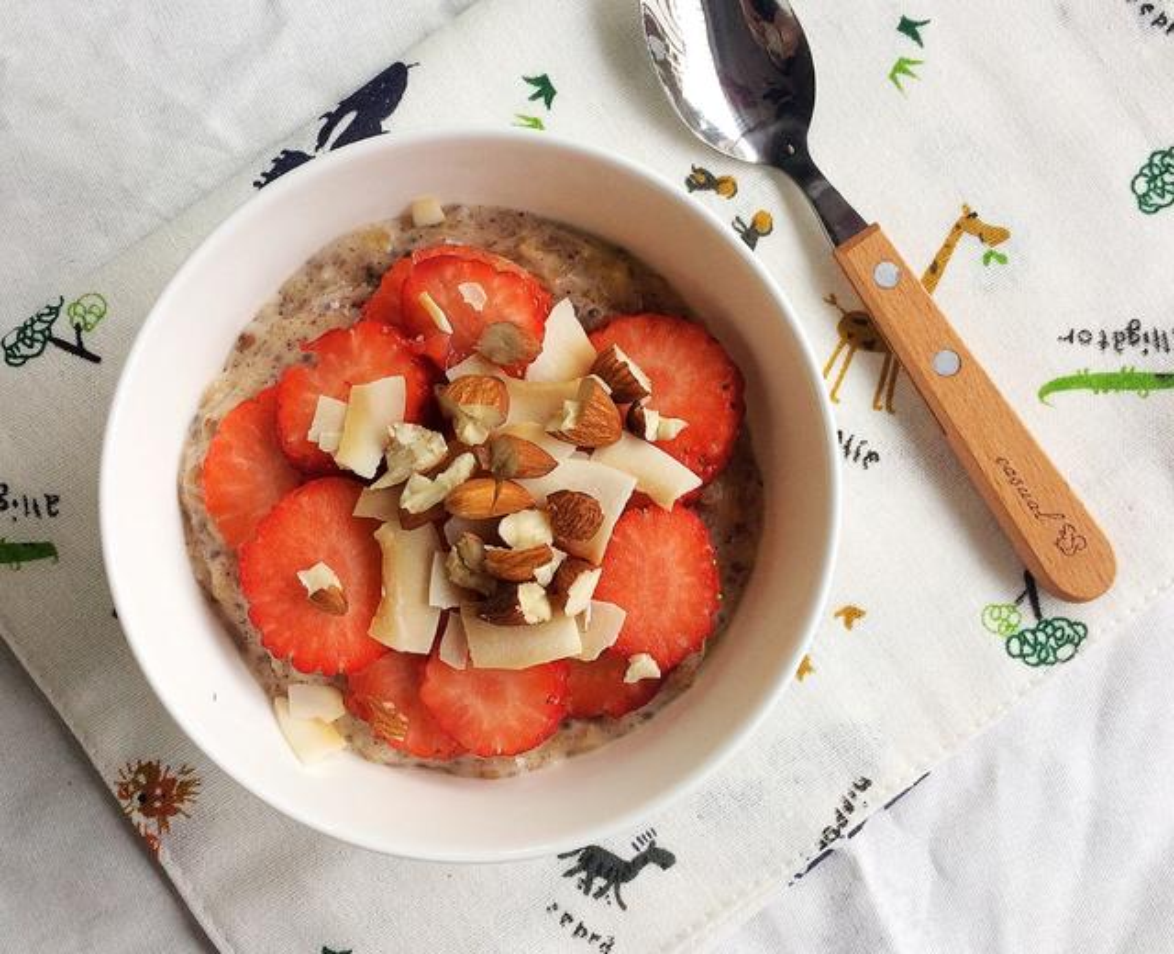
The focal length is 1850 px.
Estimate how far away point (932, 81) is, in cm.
43.2
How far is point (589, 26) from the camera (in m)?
0.43
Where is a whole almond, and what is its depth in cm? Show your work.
Pixel: (487, 499)
Endpoints: (444, 501), (531, 496)
Apparent size = √((531 − 444)² + (501 − 496)²) = 87 px
Real size ≈ 1.7 cm
Distance = focal length × real size ÷ apparent size = 1850 × 1.7 ÷ 87 = 36.1 cm
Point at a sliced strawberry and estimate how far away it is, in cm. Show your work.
Pixel: (301, 549)
Endpoints: (310, 481), (318, 670)
Apparent size = √((318 − 310)² + (670 − 481)²) = 189 px
Real size ≈ 3.7 cm
Distance = focal length × real size ÷ apparent size = 1850 × 3.7 ÷ 189 = 36.2 cm
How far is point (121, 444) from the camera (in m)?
0.36
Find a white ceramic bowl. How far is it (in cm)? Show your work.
Pixel: (217, 661)
Endpoints: (107, 457), (833, 534)
Apparent size = √((833 − 107)² + (534 − 457)²) = 730 px
Real size ≈ 14.7 cm
Distance = focal length × real size ÷ apparent size = 1850 × 14.7 ÷ 730 = 37.3 cm
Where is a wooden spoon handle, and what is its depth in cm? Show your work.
Pixel: (980, 428)
Endpoints: (855, 237), (1094, 597)
Apparent size = √((1094 − 855)² + (597 − 237)²) = 432 px
Real size ≈ 9.7 cm
Distance = focal length × real size ÷ apparent size = 1850 × 9.7 ÷ 432 = 41.5 cm
